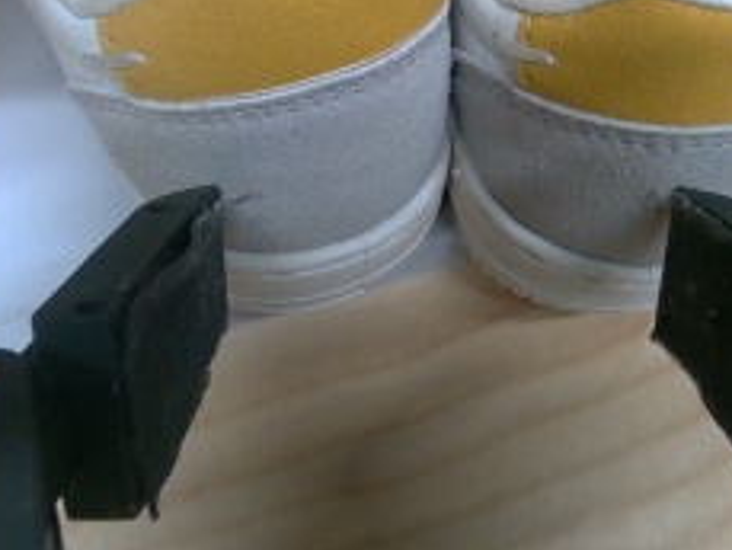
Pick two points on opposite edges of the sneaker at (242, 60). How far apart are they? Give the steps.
Actual span: about 5.0 cm
Endpoints: (62, 60), (449, 60)
Span in the image = 449 - 62 = 387 px
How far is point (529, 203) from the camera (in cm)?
10.6
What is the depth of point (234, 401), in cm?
13.4
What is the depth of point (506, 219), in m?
0.115
